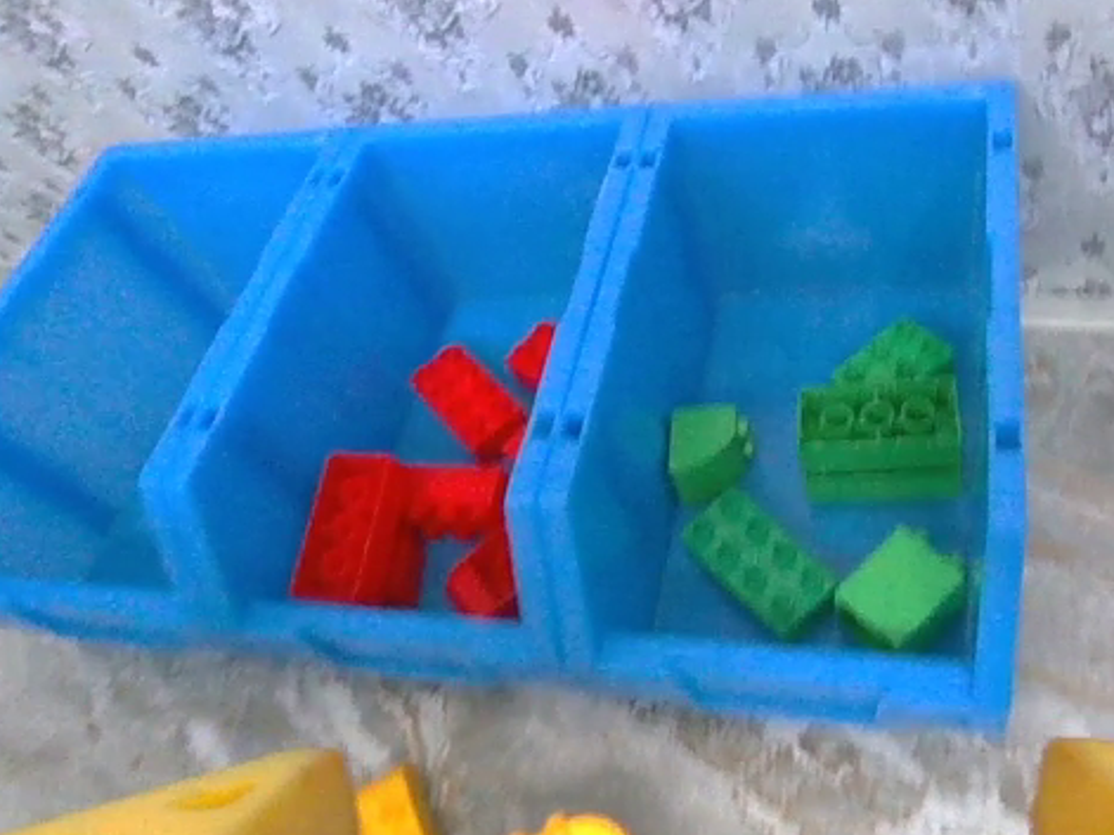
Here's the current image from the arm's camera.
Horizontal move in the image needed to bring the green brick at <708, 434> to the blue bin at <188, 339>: left.
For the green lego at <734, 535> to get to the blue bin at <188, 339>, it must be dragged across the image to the left.
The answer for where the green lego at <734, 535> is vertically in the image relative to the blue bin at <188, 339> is down.
